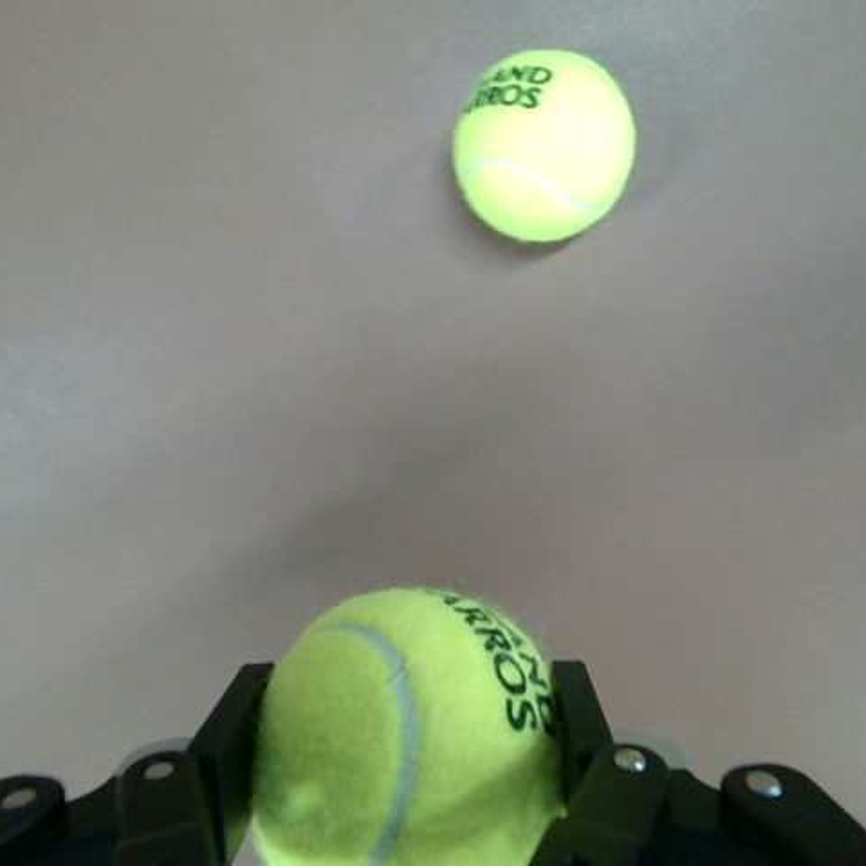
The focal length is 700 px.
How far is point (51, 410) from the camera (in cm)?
33.1
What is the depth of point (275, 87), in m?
0.289
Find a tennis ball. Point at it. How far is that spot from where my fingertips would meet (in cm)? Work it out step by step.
Where the fingertips would meet: at (413, 690), depth: about 16.4 cm
Tennis ball: at (408, 744), depth: about 12.3 cm
Forward = object depth - fingertip depth = 12.3 - 16.4 = -4.1 cm
Right of the fingertips: about 0.2 cm
Down from the fingertips: about -0.5 cm
Total distance = sqrt(forward^2 + right^2 + down^2) = sqrt((-4.1)^2 + 0.2^2 + (-0.5)^2) = 4.1 cm
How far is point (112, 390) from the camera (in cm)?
32.7
